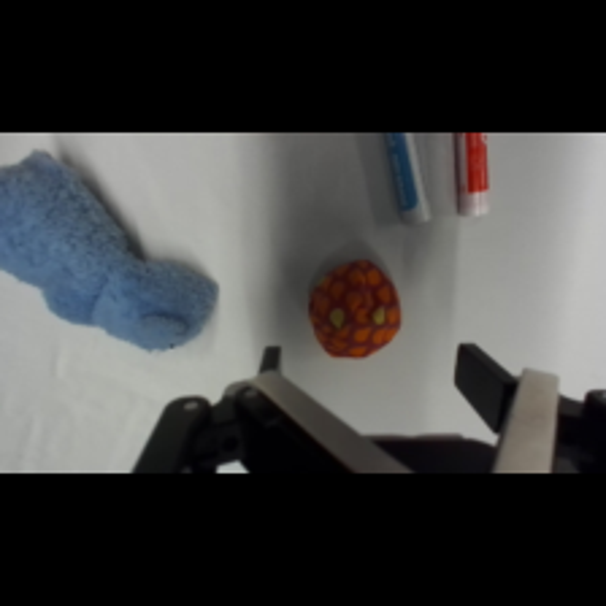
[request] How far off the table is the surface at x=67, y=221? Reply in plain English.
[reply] Measured up from the table, the surface at x=67, y=221 is at 5.1 centimetres.
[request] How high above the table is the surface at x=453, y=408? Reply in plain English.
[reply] Relative to the table, the height of the surface at x=453, y=408 is 0.0 centimetres.
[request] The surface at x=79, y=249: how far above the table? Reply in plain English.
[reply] The surface at x=79, y=249 is 5.3 centimetres above the table.
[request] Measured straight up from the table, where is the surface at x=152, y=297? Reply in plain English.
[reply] The surface at x=152, y=297 is 5.1 centimetres above the table.
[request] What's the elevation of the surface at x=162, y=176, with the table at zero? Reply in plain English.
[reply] Relative to the table, the height of the surface at x=162, y=176 is 0.0 centimetres.
